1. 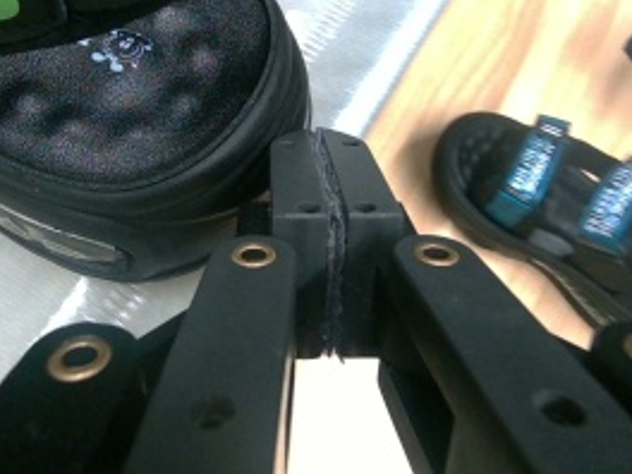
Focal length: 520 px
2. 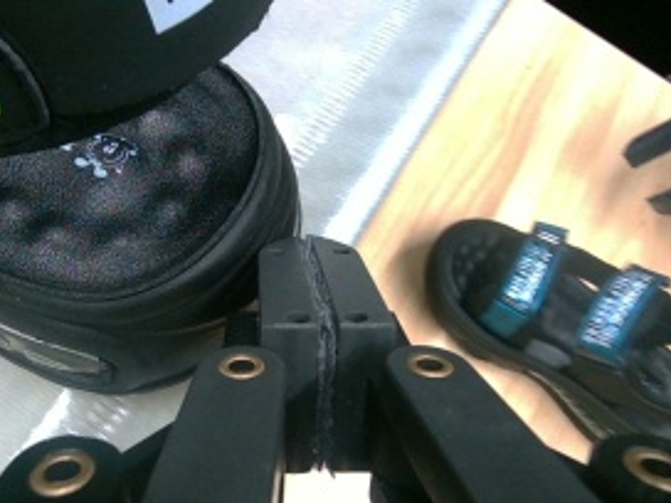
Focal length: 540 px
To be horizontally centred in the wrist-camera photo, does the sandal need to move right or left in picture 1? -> left
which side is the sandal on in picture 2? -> right
